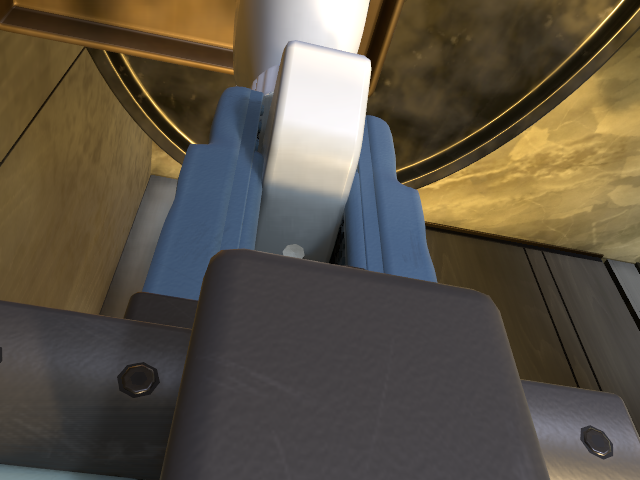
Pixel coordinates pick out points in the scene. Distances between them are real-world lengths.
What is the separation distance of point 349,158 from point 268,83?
2.06 inches

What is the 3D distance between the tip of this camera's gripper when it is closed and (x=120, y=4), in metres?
0.284

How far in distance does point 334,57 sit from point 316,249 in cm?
4.1

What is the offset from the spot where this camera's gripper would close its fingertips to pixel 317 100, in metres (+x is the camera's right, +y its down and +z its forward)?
(0.005, -0.002, -0.041)

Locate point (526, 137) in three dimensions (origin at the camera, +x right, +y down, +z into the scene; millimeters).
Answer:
(412, -205, 1125)

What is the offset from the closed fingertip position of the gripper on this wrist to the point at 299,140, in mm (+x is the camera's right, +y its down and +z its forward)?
(2, 6, -42)

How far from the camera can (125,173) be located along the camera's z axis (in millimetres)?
913

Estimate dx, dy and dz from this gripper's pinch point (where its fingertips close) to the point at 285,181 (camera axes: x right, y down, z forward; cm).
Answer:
(-0.1, 1.4, -3.9)

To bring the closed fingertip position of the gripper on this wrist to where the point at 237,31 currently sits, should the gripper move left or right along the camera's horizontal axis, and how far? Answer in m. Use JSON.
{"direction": "left", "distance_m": 0.026}

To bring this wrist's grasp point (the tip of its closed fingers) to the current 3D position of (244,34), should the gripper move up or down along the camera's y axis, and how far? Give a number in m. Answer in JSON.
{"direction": "up", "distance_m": 0.047}

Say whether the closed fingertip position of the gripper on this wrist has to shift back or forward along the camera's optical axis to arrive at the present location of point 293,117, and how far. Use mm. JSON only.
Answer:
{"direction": "back", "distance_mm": 42}

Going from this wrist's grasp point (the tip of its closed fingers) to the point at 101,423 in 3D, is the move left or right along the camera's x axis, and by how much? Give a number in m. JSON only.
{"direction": "left", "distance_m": 0.018}

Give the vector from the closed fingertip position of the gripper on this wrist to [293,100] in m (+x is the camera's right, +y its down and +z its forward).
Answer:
(0.001, -0.002, -0.042)

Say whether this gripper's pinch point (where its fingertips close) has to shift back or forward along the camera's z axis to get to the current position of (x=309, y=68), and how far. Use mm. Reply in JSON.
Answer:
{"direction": "back", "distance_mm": 40}

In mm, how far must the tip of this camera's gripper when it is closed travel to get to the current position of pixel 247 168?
39

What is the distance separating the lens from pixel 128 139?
2.920ft

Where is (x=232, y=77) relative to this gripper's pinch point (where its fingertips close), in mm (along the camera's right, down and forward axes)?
(-60, -96, 268)

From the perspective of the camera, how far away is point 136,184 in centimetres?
103.1

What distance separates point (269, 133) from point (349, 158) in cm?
1.8

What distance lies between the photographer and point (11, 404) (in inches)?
2.41
